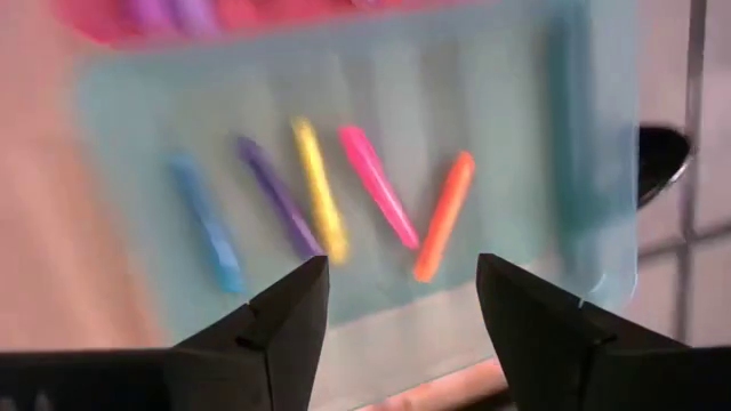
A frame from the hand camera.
Prompt: If the orange marker at (455,190) and the blue marker at (189,178) are sorted by x with reverse=False, which ends up last, the blue marker at (189,178) or the orange marker at (455,190)?
A. the orange marker B. the blue marker
Response: A

Prompt: Measuring how far the blue marker at (189,178) is from the pink marker at (356,144), with the tape's end hooked on the blue marker at (189,178), which way does the tape run across the photo: right or left?
A. left B. right
Response: B

